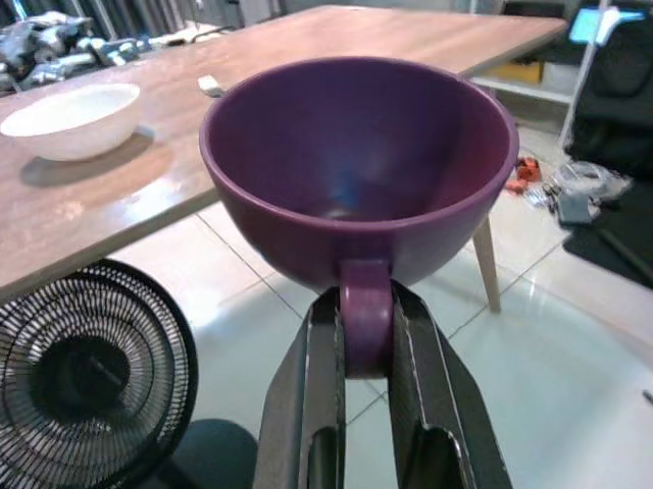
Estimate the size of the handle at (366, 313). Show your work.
Actual span ≈ 2.7 cm
Edges: (366, 260), (366, 377)
Span in the image = 377 - 260 = 117 px
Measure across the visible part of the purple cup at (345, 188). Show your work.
Actual span ≈ 8.2 cm
Edges: (215, 104), (451, 256)
Span in the image = sqrt((451 - 215)^2 + (256 - 104)^2) = 281 px
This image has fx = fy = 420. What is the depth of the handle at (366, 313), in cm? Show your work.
Depth = focal length * actual span / span in the image = 420 * 2.7 / 117 = 9.7 cm
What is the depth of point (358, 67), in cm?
15.4
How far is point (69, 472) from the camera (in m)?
0.472
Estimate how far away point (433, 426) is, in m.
0.064
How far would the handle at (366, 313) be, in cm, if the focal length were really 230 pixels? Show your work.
Depth = focal length * actual span / span in the image = 230 * 2.7 / 117 = 5.3 cm
